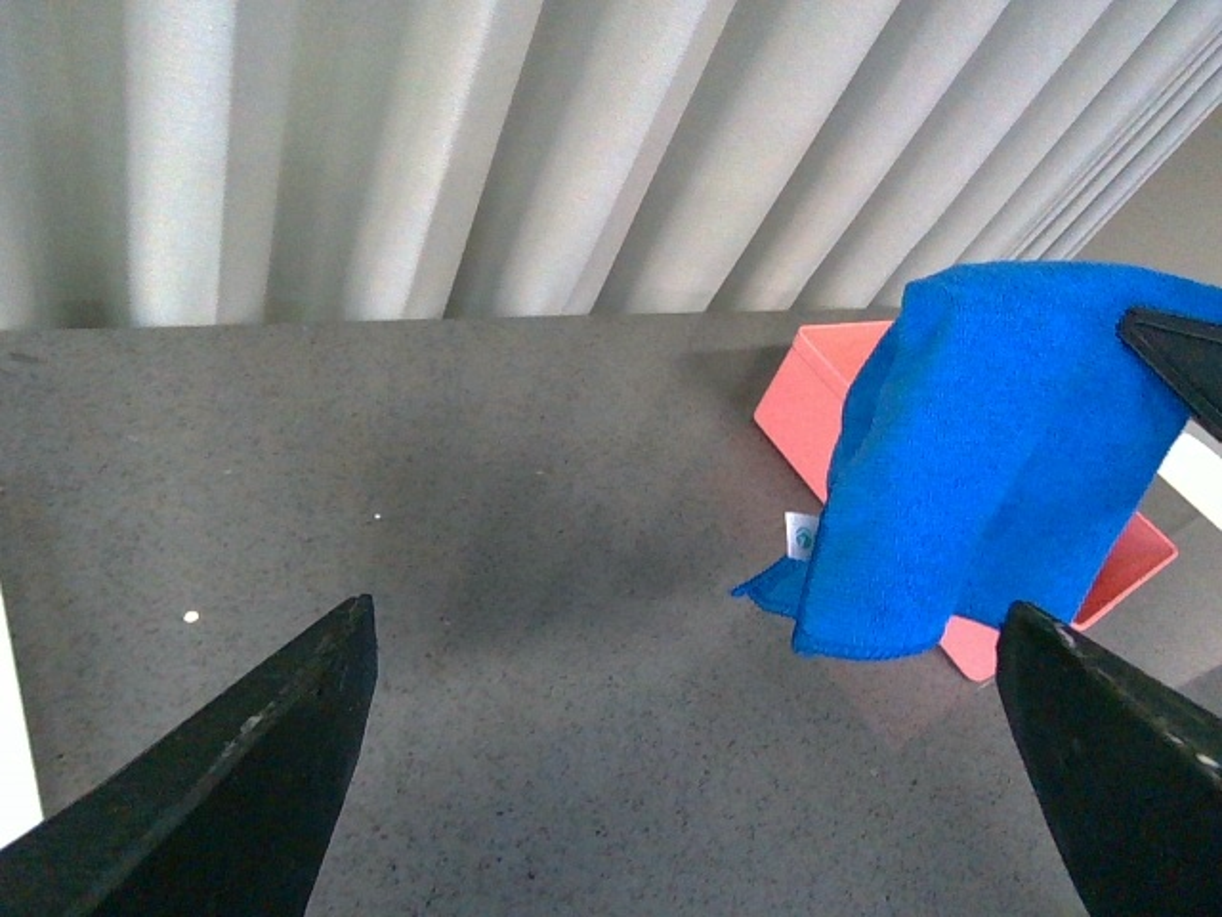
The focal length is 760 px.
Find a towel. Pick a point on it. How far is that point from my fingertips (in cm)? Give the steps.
Where the fingertips would meet: pixel (677, 630), depth: about 10.2 cm
Towel: pixel (993, 480), depth: about 32.7 cm
Ahead = object depth - fingertip depth = 32.7 - 10.2 = 22.5 cm
Right of the fingertips: about 15.6 cm
Down from the fingertips: about -1.7 cm
Straight-line distance = sqrt(ahead^2 + right^2 + down^2) = sqrt(22.5^2 + 15.6^2 + (-1.7)^2) = 27.4 cm
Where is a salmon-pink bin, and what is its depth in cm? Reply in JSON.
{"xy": [812, 409], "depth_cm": 68.1}
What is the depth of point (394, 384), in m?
0.59
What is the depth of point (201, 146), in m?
0.45
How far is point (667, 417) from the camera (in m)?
0.70
